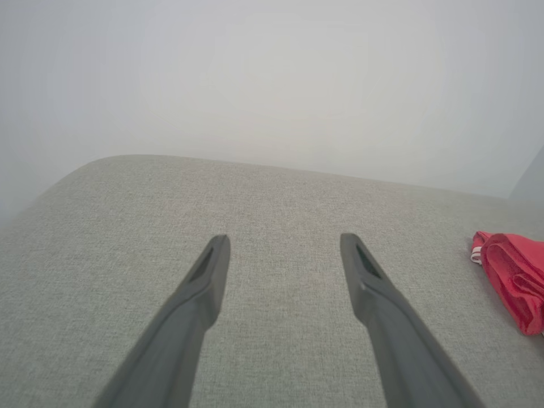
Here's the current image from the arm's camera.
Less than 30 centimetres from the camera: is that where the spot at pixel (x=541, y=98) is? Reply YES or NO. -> NO
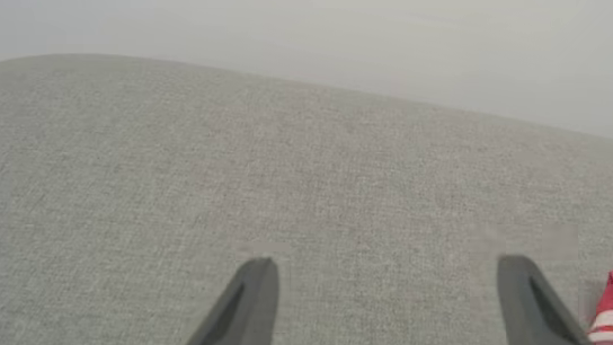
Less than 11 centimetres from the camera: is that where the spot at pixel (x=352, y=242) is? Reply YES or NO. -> NO
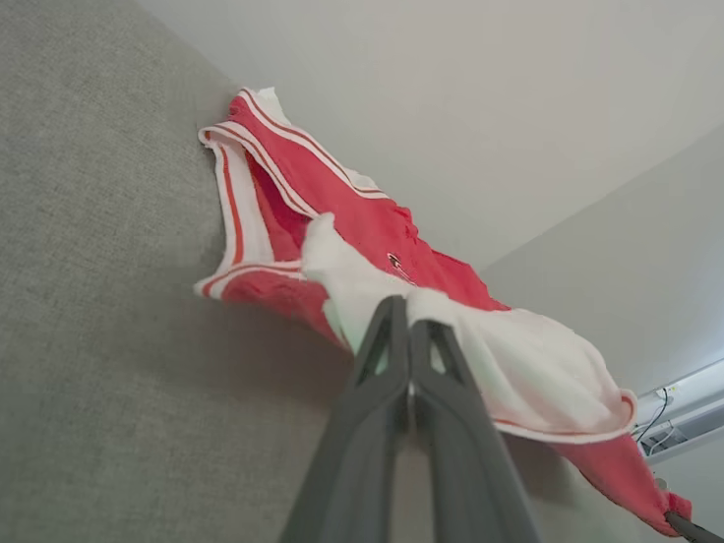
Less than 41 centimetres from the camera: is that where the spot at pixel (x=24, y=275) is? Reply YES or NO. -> YES
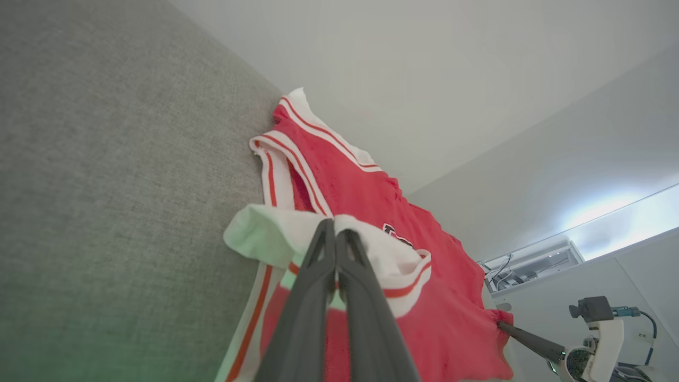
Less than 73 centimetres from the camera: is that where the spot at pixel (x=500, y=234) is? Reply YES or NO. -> NO
